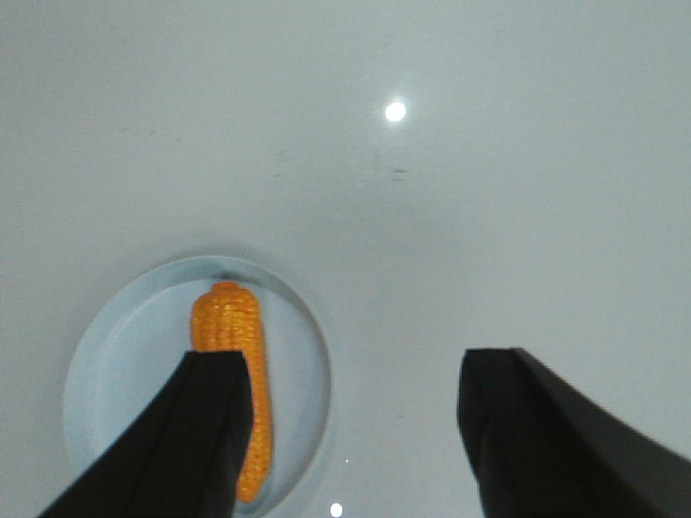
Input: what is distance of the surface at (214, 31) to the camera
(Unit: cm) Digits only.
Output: 43.8
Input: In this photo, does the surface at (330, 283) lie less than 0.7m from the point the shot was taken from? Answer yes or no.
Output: yes
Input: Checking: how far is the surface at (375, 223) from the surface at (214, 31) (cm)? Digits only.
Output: 21.1
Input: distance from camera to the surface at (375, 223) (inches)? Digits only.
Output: 15.3
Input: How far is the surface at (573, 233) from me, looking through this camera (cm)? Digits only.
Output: 37.3
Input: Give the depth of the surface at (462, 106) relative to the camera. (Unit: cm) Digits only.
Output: 40.3
